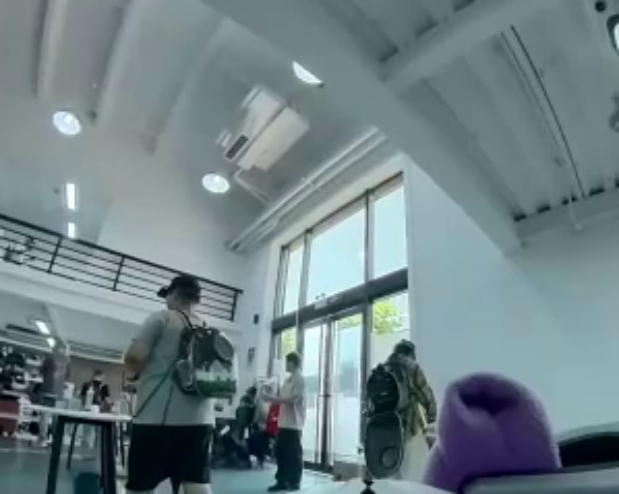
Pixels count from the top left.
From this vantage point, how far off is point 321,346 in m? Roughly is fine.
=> 4.8 m
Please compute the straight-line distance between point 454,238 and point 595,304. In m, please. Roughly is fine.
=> 1.6 m
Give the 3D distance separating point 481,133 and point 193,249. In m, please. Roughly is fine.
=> 5.6 m
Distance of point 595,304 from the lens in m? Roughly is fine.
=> 1.9 m
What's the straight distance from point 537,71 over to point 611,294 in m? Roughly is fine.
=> 1.8 m
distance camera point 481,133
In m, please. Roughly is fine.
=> 2.0 m
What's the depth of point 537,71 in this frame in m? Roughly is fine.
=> 1.5 m
